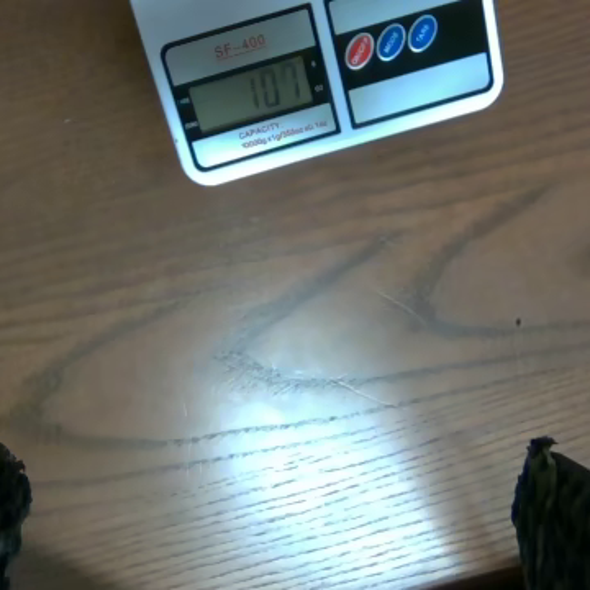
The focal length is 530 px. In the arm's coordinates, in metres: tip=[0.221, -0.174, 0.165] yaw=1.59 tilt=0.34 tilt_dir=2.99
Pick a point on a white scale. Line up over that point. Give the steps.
White scale: at (292, 81)
Going straight down, the gripper lands at: (253, 319)
Error right in the picture ≈ 0.016 m
Error up in the picture ≈ 0.111 m
Picture right, in the arm's axes = (cos(yaw), sin(yaw)) = (cos(1.59), sin(1.59)) = (-0.019, 1.000)
Picture up, in the arm's axes = (-sin(yaw), cos(yaw)) = (-1.000, -0.019)
Move = error right × picture right + error up × picture up = 0.016 × (-0.019, 1.000) + 0.111 × (-1.000, -0.019) = (-0.111, 0.014) m
Target = tip + move = (0.221, -0.174) + (-0.111, 0.014) = (0.110, -0.160) m
Length of the move = √((-0.111)² + 0.014²) = 0.112 m
Already lined up (within 0.02 m)? 0.112 ≥ 0.02, so no
